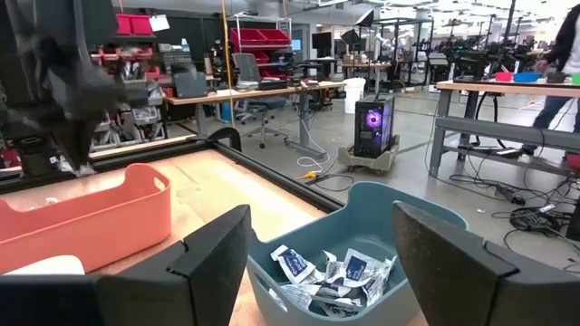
does the gripper need to shift left to line up with the teal plastic tray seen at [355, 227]
Answer:
No.
The teal plastic tray — how far ahead of the fingertips along the approach axis?
Answer:
23.6 cm.
